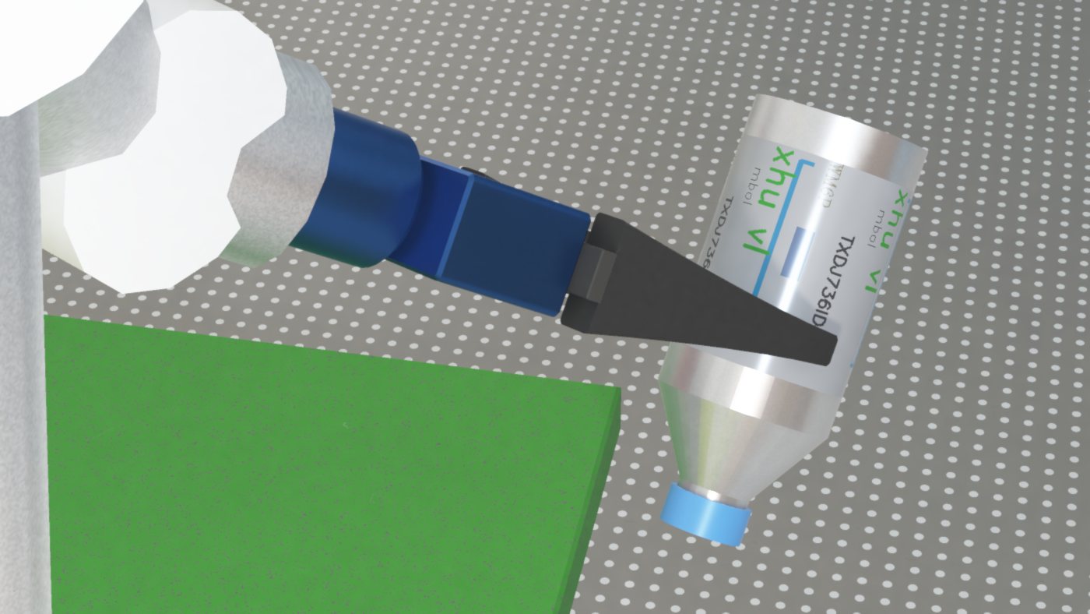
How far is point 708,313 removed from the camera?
0.796 metres

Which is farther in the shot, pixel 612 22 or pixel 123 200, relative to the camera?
pixel 612 22

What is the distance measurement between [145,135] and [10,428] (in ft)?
0.526

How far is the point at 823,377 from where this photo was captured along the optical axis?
0.844m

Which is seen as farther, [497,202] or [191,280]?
[191,280]

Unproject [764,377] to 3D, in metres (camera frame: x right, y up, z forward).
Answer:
(0.075, -0.024, 0.836)

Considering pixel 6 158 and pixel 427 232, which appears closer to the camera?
pixel 6 158

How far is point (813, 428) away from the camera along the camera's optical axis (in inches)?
33.36

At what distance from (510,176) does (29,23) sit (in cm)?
224.4

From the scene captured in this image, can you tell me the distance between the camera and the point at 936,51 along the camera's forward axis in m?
2.906

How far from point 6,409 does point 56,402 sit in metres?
0.661

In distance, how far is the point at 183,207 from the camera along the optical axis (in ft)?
2.275

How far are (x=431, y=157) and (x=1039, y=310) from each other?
0.689 m

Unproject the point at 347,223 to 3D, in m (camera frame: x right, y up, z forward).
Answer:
(-0.059, 0.025, 0.742)

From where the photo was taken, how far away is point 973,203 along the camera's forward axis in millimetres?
2661

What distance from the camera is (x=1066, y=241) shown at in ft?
8.547

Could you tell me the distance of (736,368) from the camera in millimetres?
838
